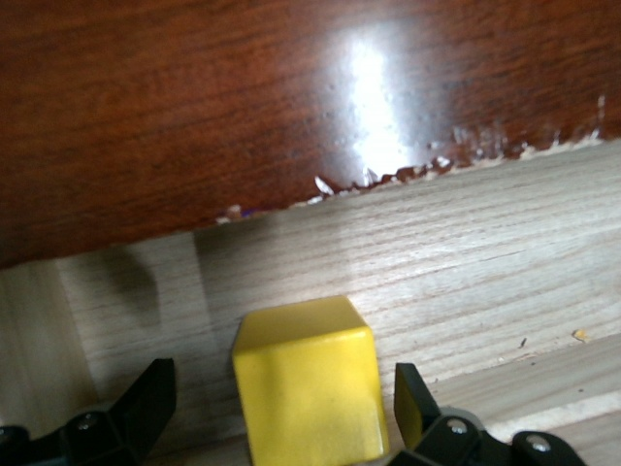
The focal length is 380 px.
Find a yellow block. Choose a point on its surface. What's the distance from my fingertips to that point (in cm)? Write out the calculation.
Where the fingertips would meet: at (288, 371), depth ≈ 16.4 cm
Yellow block: at (305, 361), depth ≈ 13.3 cm
Forward = object depth - fingertip depth = 13.3 - 16.4 = -3.1 cm
Right of the fingertips ≈ 0.8 cm
Down from the fingertips ≈ -1.5 cm
Distance = sqrt(forward^2 + right^2 + down^2) = sqrt((-3.1)^2 + 0.8^2 + (-1.5)^2) = 3.5 cm
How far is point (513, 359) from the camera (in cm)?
19.0
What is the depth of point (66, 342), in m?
0.16
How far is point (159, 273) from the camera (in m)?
0.17
